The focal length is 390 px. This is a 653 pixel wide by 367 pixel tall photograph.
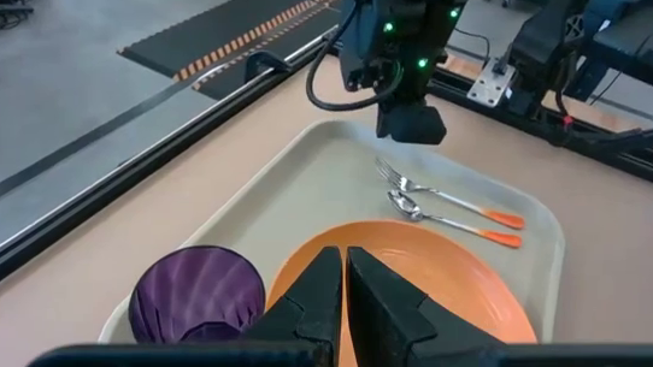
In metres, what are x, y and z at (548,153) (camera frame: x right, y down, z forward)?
(0.398, -0.054, 0.718)

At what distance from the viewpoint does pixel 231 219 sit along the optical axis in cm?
46.8

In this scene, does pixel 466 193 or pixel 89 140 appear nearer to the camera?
pixel 466 193

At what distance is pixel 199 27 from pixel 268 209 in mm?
2536

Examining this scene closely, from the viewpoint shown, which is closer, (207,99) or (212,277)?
(212,277)

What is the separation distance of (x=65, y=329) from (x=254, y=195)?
24.8cm

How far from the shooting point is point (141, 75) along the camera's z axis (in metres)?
2.154

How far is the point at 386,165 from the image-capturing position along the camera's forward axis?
0.603 metres

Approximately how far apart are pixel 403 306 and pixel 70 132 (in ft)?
6.749

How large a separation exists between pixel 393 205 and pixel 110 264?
1.187 ft

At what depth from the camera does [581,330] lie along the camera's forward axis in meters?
0.458

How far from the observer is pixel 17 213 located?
4.539 feet

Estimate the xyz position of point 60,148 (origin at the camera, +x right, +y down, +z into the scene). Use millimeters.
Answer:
(-1168, -154, 1653)

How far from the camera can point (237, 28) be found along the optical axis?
8.896 feet

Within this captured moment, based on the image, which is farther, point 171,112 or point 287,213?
point 171,112

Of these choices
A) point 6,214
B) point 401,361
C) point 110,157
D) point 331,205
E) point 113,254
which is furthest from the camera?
point 110,157

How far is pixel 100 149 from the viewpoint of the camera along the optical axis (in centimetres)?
168.5

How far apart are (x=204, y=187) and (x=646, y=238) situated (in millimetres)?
650

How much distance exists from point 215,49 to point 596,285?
2.423 meters

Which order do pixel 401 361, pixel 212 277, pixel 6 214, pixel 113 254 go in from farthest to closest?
pixel 6 214 > pixel 113 254 > pixel 212 277 > pixel 401 361

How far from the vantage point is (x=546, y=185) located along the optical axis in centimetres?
64.9

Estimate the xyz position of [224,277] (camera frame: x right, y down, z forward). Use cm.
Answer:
(-8.1, 7.5, 30.4)

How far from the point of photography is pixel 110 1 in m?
2.733
